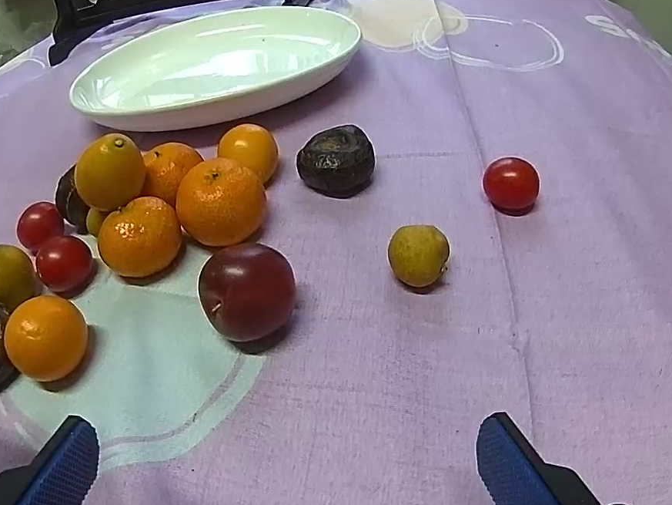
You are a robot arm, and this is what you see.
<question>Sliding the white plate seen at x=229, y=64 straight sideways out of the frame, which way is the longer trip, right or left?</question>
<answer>Right.</answer>
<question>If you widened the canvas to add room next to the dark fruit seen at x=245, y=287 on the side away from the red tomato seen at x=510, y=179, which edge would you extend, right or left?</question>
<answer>Left.</answer>
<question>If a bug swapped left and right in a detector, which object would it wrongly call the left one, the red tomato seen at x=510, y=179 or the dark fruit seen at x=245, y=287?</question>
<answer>The red tomato.</answer>
